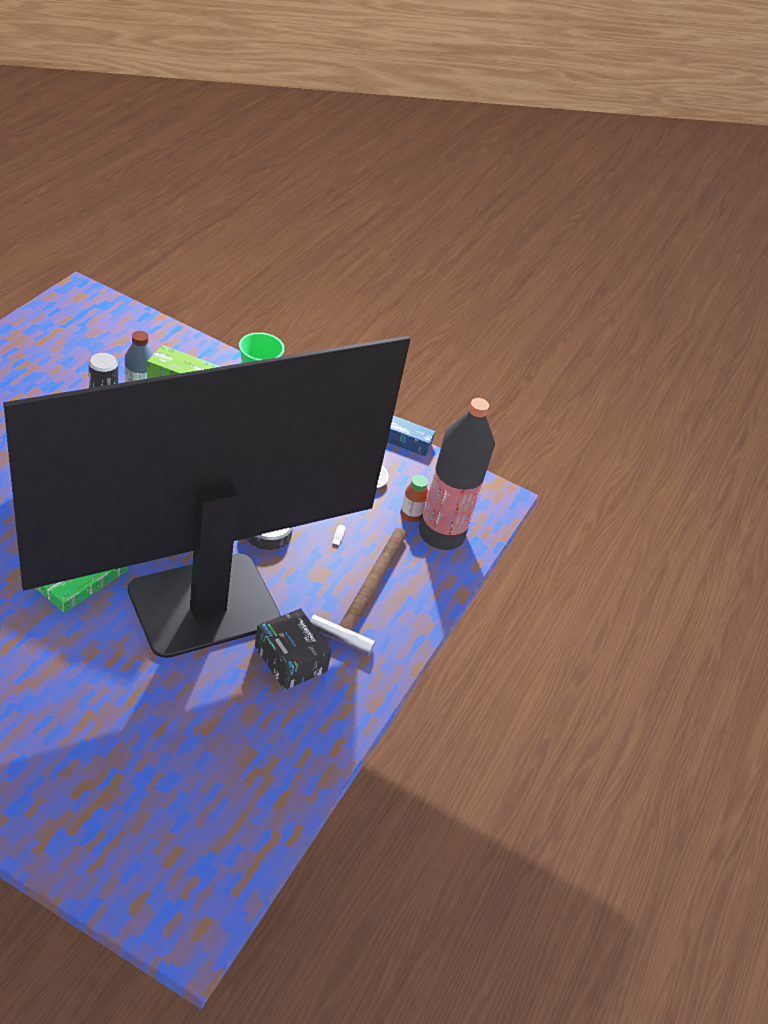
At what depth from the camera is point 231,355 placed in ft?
7.534

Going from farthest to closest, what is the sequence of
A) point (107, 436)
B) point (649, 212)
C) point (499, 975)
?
1. point (649, 212)
2. point (499, 975)
3. point (107, 436)

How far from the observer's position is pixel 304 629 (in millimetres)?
1751

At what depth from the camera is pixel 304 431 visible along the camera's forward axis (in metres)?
1.628

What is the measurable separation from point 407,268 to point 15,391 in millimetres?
2059

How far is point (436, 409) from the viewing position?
3377 mm

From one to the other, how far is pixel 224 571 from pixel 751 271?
3.237 m

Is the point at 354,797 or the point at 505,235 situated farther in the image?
the point at 505,235

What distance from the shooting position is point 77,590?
1770 millimetres

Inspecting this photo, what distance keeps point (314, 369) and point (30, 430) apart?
0.394 metres

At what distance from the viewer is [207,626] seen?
1.782 meters

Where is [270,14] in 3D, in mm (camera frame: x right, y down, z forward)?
(-465, -2040, 4511)

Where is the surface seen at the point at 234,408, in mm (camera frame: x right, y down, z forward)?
(-208, -144, 1531)

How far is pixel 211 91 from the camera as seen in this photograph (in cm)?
460.1

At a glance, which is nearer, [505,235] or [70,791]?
[70,791]

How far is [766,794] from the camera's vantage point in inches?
101.60

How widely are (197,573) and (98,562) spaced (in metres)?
0.158
